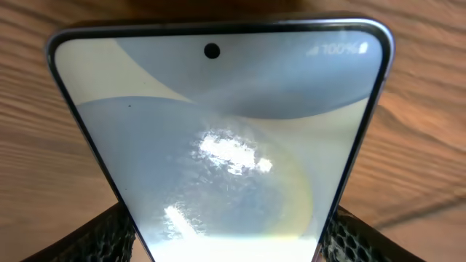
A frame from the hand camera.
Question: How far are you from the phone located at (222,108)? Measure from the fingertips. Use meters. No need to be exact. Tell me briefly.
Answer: The phone located at (222,108) lies roughly 0.05 m from the fingertips.

